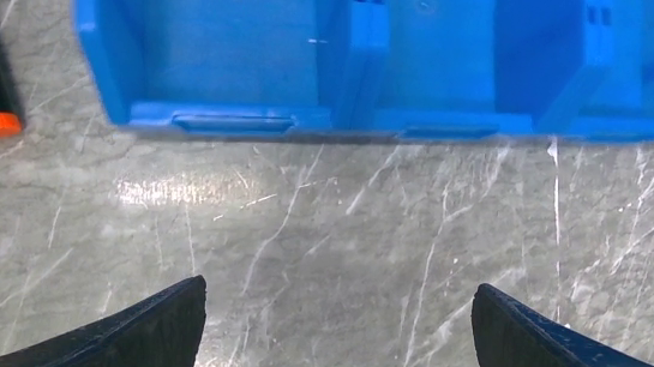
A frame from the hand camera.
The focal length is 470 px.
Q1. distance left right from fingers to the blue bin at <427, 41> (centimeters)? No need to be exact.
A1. 6 centimeters right

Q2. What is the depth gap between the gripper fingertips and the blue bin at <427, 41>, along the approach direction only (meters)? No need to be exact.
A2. 0.29 meters

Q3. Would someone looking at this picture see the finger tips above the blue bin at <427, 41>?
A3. no

